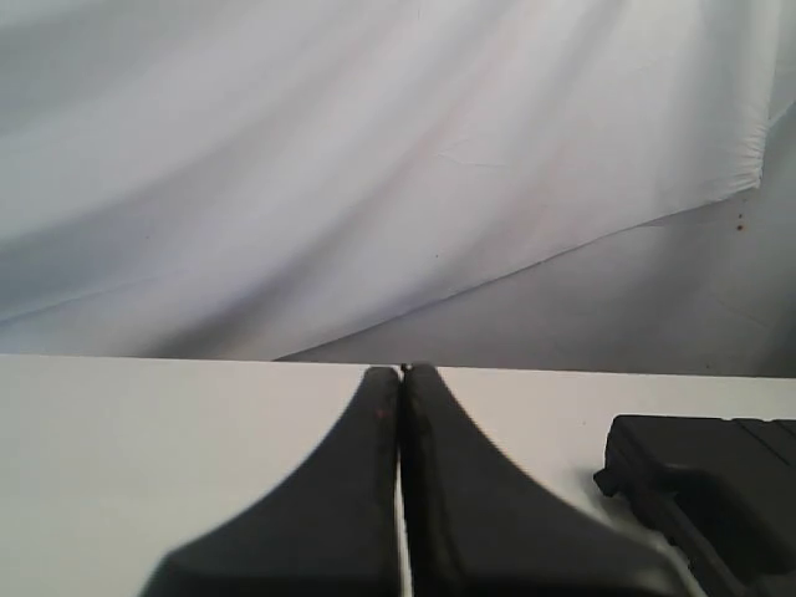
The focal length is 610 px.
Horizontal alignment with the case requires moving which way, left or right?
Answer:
right
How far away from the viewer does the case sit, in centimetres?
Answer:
45 cm
